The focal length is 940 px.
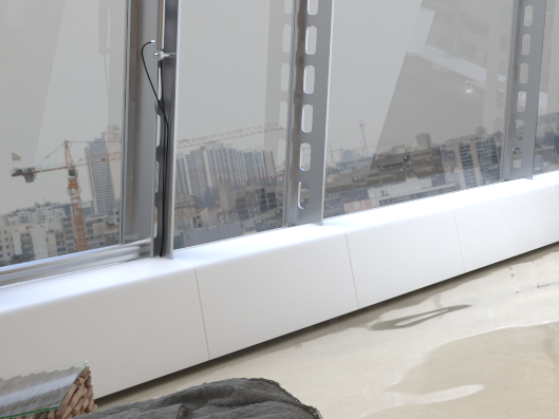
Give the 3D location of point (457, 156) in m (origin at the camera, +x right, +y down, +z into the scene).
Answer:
(1.73, -0.52, 9.10)

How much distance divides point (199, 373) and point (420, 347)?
1366mm

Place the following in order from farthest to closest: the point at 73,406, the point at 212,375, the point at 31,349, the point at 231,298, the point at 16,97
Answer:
the point at 231,298 → the point at 212,375 → the point at 16,97 → the point at 31,349 → the point at 73,406

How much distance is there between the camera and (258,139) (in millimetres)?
6893

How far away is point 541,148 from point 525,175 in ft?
2.89

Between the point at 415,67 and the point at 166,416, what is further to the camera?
the point at 415,67

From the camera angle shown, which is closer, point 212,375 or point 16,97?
point 16,97

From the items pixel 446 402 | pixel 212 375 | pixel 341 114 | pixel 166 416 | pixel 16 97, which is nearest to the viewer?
pixel 166 416

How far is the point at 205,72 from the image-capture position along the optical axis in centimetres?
637

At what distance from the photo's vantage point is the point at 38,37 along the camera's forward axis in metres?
5.33

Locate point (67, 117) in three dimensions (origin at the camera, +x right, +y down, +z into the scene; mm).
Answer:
(-1268, -550, 5577)

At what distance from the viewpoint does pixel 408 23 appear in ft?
26.6

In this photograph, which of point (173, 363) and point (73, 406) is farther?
point (173, 363)

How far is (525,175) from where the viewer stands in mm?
9748

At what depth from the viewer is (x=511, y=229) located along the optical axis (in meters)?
8.84

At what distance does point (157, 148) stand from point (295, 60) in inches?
62.3

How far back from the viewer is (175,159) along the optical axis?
587cm

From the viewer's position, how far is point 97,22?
221 inches

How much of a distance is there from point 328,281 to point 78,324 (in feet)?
7.07

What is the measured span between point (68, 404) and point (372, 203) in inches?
200

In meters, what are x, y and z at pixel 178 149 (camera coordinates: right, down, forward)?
(-0.68, -0.41, 6.30)

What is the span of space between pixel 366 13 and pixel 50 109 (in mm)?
3149

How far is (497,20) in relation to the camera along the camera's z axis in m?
9.28
